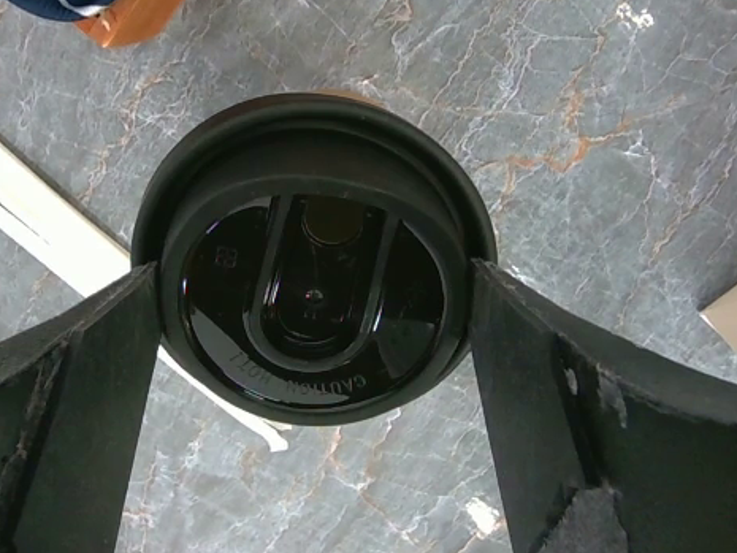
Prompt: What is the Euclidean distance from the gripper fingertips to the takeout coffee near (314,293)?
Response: Close to 0.4 cm.

